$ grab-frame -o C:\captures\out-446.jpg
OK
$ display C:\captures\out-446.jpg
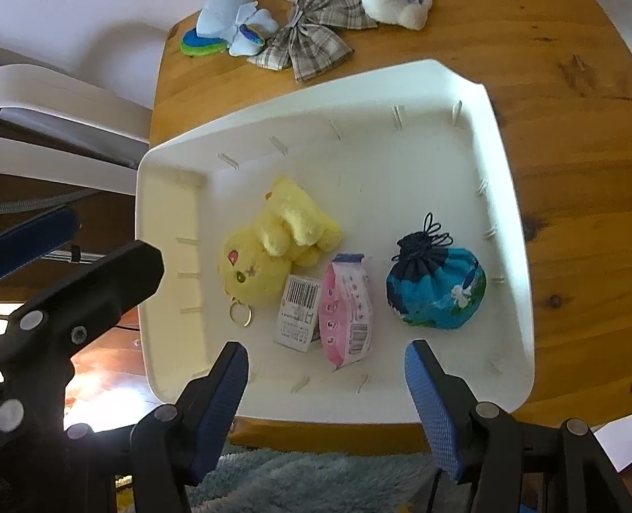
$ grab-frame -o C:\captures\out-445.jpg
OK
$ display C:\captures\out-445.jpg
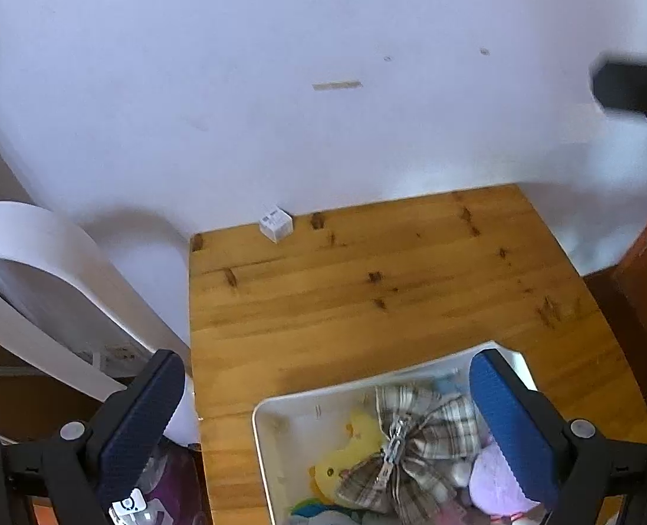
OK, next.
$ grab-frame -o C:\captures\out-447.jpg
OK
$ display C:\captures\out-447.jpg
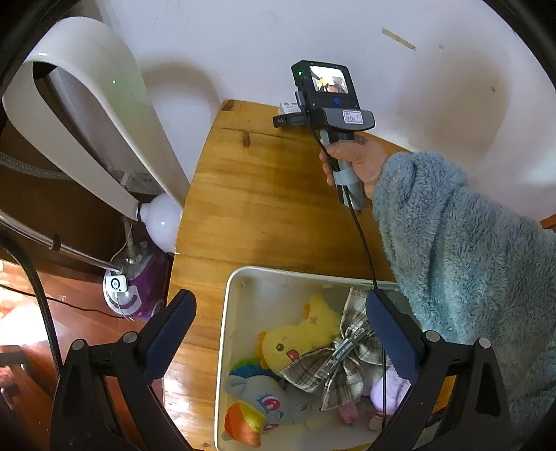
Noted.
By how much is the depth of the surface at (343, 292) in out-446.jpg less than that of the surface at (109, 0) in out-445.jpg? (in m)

0.059m.

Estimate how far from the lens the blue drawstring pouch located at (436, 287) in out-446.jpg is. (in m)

Approximately 0.213m.

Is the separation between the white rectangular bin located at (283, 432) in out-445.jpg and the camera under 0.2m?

No.

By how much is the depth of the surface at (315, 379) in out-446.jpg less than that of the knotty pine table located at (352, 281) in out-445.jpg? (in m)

0.255m.

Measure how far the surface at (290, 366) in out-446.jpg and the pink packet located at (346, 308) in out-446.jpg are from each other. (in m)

Approximately 0.096m.

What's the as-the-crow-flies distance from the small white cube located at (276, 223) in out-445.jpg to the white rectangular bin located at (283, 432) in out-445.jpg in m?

Approximately 0.326m.

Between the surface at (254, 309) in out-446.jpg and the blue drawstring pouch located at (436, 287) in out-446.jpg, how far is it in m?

Approximately 0.174m.

